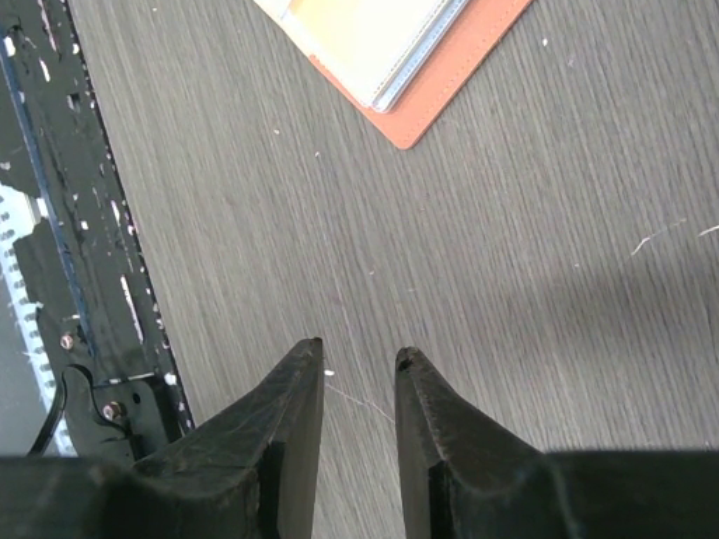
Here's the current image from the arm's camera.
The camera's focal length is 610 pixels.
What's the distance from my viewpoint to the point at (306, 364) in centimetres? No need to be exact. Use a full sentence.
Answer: From the viewpoint of this photo, the point at (306, 364) is 13 centimeters away.
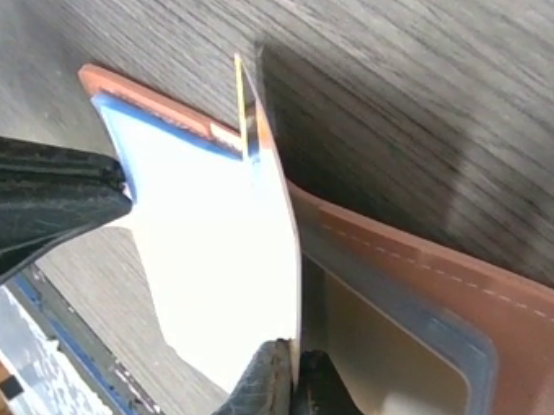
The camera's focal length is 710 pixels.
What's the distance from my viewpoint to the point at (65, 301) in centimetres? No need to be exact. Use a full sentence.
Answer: From the viewpoint of this photo, the point at (65, 301) is 41 centimeters away.
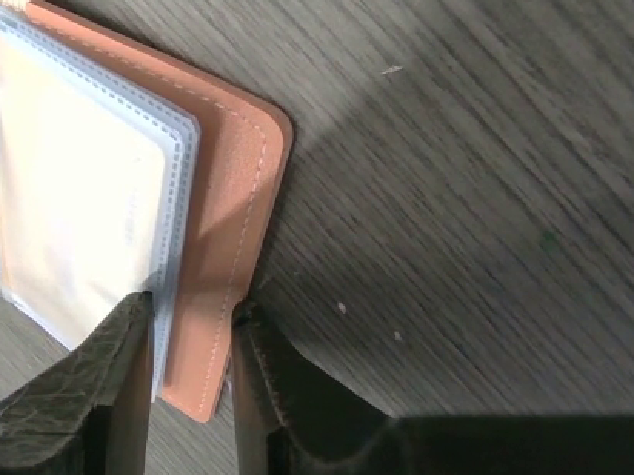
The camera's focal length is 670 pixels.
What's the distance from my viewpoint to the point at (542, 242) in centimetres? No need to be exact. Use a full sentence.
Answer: From the viewpoint of this photo, the point at (542, 242) is 11 centimeters away.
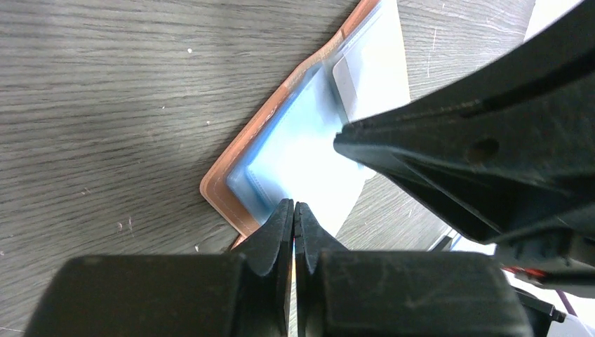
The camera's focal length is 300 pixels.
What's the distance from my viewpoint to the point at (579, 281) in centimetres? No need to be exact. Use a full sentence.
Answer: From the viewpoint of this photo, the point at (579, 281) is 9 centimeters away.
